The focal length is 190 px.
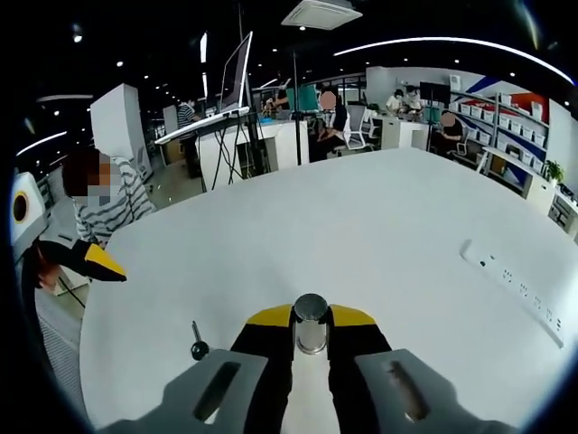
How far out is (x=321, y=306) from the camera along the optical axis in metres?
0.106

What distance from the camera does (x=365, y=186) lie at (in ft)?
1.267

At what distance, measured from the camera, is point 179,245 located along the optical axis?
0.837ft

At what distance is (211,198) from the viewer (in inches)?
15.17

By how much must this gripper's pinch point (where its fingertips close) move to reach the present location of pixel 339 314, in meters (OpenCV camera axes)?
(0.017, -0.010, -0.029)

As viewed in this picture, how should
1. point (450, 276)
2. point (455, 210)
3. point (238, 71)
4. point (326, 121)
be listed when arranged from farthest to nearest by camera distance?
1. point (326, 121)
2. point (238, 71)
3. point (455, 210)
4. point (450, 276)

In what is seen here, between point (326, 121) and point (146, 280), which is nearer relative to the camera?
point (146, 280)

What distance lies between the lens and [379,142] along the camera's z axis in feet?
10.229

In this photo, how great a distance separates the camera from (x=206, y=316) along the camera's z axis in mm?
160

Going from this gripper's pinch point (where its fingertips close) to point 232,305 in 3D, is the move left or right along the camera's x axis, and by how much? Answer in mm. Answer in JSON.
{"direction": "left", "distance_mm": 74}

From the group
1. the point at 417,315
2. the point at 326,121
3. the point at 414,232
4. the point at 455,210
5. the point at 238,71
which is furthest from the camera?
the point at 326,121

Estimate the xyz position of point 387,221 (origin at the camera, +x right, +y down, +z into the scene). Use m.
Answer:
(0.135, 0.000, 0.276)

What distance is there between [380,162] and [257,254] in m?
0.477

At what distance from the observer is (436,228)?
25.3 cm

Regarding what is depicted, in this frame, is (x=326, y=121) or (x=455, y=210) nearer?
(x=455, y=210)

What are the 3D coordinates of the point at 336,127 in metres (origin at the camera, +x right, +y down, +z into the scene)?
(0.429, -1.156, 2.103)

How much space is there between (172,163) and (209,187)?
3356 millimetres

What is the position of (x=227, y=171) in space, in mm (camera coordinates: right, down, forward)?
(-781, -534, 1863)

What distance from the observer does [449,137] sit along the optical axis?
8.340 feet

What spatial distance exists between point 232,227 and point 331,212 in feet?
0.530

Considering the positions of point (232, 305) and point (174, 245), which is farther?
point (174, 245)

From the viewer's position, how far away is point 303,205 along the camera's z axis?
33.0 centimetres

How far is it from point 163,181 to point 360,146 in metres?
3.754

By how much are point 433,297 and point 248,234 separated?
0.833 ft

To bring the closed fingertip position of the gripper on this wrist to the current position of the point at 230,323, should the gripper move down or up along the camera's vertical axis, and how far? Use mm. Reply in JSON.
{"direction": "down", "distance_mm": 35}

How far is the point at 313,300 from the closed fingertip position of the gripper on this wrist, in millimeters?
22

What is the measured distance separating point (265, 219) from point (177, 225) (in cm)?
17.5
